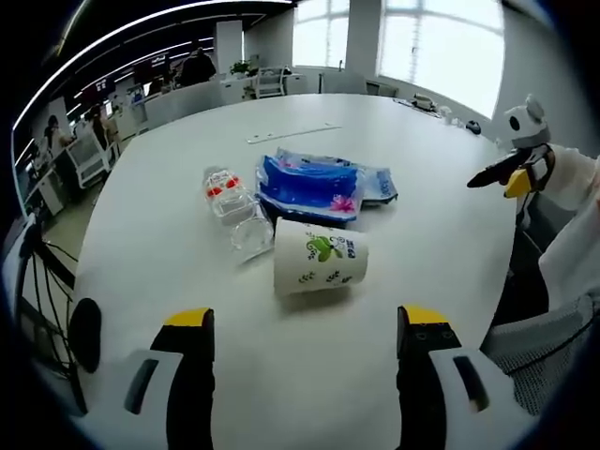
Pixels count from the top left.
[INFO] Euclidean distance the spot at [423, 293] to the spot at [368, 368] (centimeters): 11
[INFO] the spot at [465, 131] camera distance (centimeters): 93
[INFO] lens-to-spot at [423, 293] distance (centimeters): 19
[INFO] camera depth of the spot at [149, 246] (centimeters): 22
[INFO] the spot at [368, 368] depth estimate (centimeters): 14
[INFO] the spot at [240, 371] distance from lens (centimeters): 13
